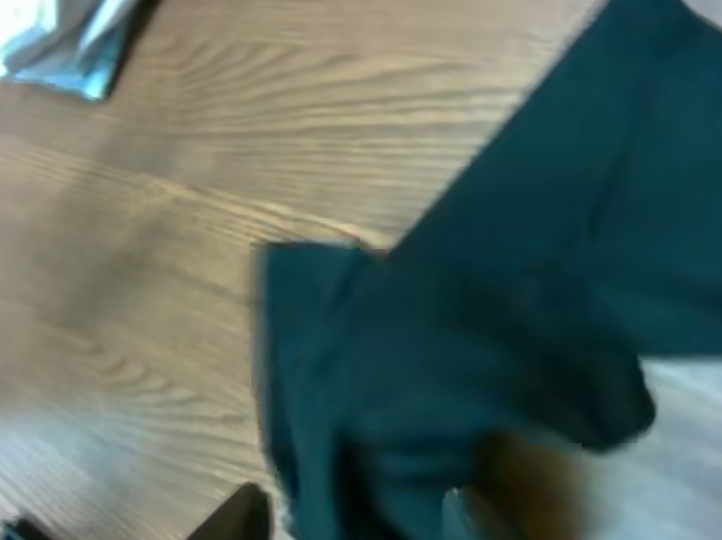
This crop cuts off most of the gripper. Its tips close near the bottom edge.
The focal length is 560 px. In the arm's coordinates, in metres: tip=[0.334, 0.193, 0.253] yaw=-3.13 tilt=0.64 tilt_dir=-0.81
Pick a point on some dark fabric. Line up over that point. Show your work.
Dark fabric: pixel (674, 218)
Going straight down, the gripper lands at: (551, 386)
Error right in the image ≈ 0.059 m
Error up in the image ≈ 0.088 m
Image right, in the arm's axes = (cos(yaw), sin(yaw)) = (cos(-3.13), sin(-3.13)) = (-1.000, -0.012)
Image up, in the arm's axes = (-sin(yaw), cos(yaw)) = (0.012, -1.000)
Move = error right · image right + error up · image up = 0.059 · (-1.000, -0.012) + 0.088 · (0.012, -1.000) = (-0.058, -0.089) m
Goal = tip + move = (0.334, 0.193) + (-0.058, -0.089) = (0.276, 0.104) m
Length of the move = √((-0.058)² + (-0.089)²) = 0.106 m
Lined up already (within 0.02 m)? 0.106 ≥ 0.02, so no
